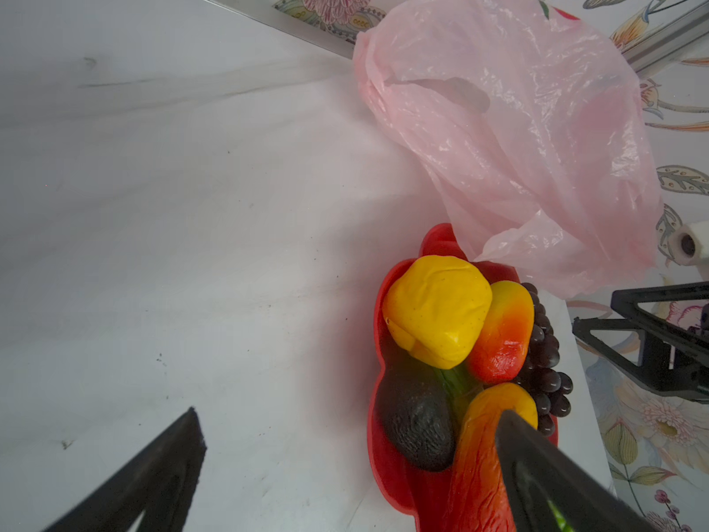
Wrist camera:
The distance between the lens and point (x=258, y=43) is 25.4 centimetres.
A straight line from point (x=37, y=76) to point (x=481, y=313) would be 30.2 centimetres long.
Between point (x=234, y=414) and point (x=408, y=281), the distance is 14.0 centimetres.
Taking depth into account, point (x=96, y=191) and point (x=258, y=43) are 17.6 centimetres apart.
Measured from the camera, the closer of point (x=234, y=414) and point (x=278, y=46) is point (x=234, y=414).
